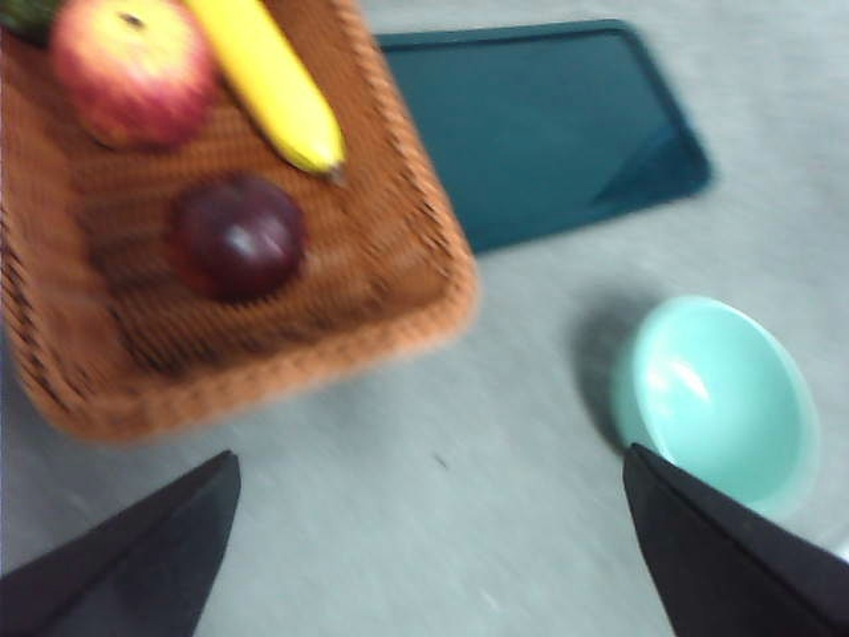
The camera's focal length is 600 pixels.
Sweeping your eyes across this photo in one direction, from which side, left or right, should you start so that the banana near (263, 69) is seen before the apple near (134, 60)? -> Right.
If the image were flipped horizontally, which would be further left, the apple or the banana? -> The banana.
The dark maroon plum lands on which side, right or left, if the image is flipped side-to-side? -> Right.
